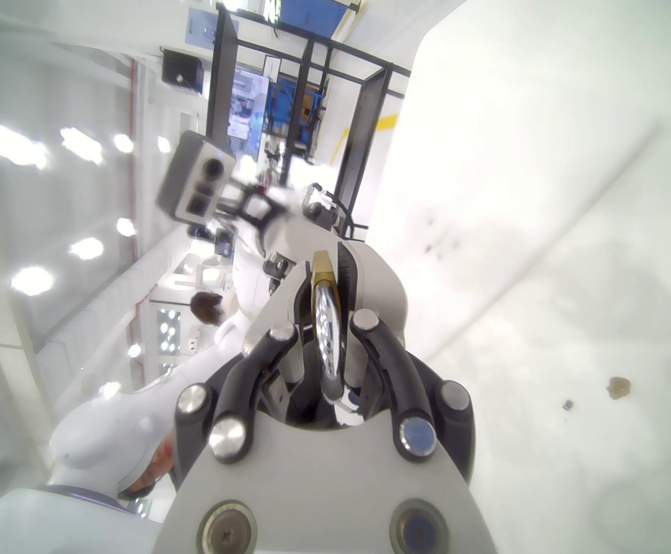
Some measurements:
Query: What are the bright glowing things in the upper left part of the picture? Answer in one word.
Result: Lights
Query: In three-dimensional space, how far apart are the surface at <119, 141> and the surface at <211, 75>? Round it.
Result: About 157 inches.
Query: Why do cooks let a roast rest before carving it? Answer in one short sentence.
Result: Resting helps the meat keep its juices when it is cut.
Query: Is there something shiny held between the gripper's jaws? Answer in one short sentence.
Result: Yes, a shiny gold and silver-coloured object is held between the jaws.
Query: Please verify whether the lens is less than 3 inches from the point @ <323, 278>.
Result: No.
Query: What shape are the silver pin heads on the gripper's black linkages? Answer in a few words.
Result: Round, like flat discs
